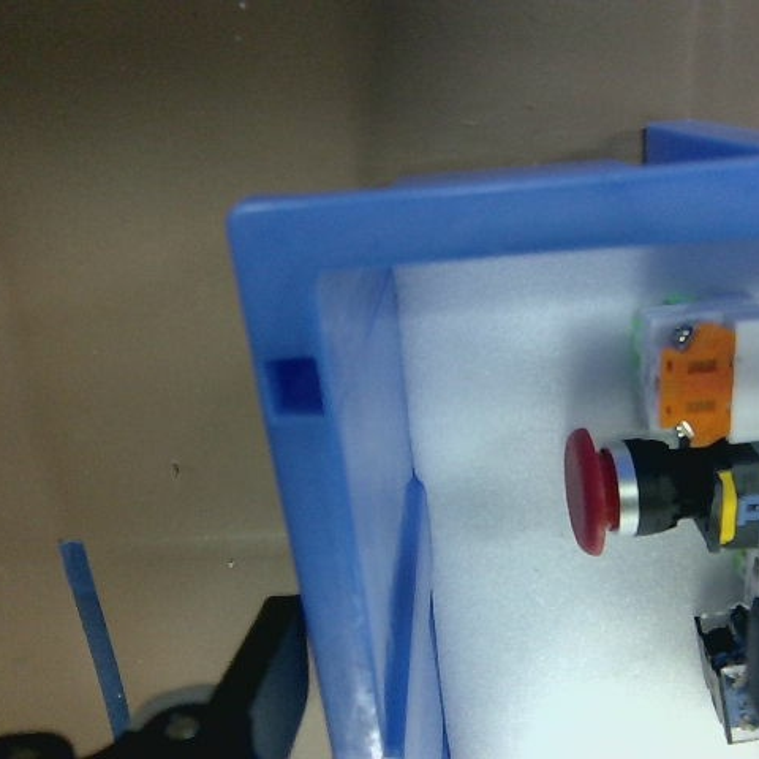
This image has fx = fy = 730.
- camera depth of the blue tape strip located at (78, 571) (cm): 29.4
